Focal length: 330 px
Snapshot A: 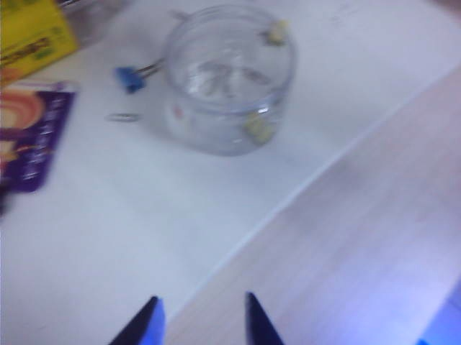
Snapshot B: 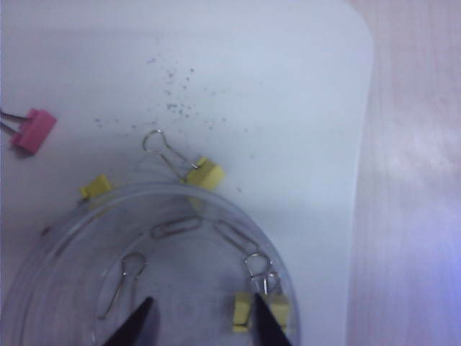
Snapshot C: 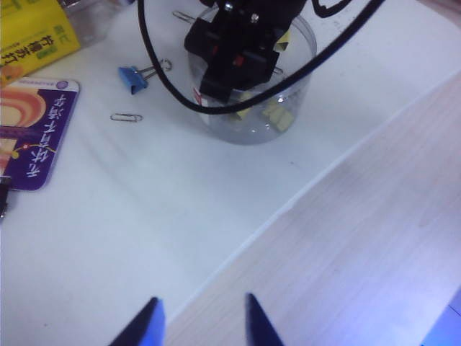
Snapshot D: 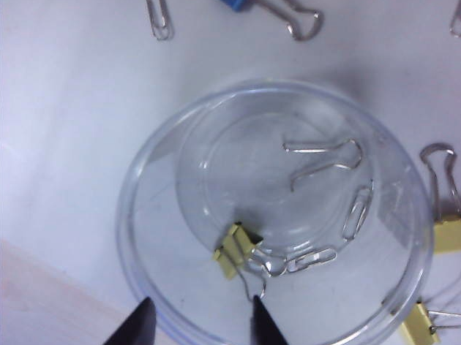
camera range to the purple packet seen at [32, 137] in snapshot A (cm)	27.7
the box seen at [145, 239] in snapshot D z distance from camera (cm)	18.4
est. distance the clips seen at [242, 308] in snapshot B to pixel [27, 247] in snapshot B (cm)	12.3
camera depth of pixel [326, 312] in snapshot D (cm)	17.9
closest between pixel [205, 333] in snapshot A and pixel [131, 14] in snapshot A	pixel [205, 333] in snapshot A
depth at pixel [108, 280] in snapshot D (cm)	19.4
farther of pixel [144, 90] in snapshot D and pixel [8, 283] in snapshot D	pixel [8, 283] in snapshot D
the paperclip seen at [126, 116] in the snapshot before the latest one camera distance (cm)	29.4
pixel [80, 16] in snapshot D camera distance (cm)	16.1
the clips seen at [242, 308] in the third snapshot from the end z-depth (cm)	16.0
